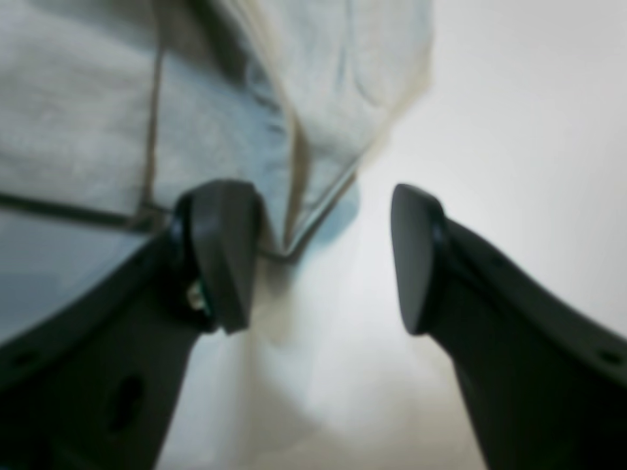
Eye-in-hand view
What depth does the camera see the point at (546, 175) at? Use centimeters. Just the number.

14.0

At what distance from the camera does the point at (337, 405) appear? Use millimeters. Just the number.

147

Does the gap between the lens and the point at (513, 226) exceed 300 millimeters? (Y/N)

N

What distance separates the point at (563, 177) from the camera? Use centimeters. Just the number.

14.2

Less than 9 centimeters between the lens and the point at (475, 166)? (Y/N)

N

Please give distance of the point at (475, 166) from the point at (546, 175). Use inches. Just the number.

1.3

